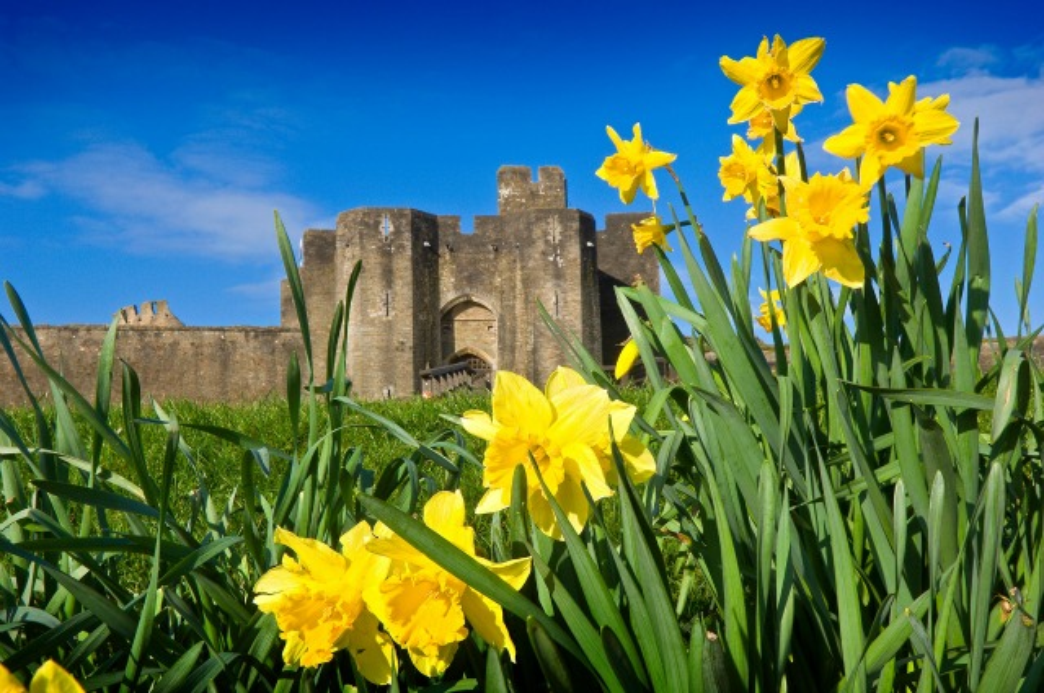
The physical width of the yellow daffodil located at 437,591 comes out to nine centimetres.
Judging from the image, the daffodil petal located at 486,620 is about five centimetres long.
The longest side of the daffodil clump located at 382,599 is approximately fifteen centimetres.
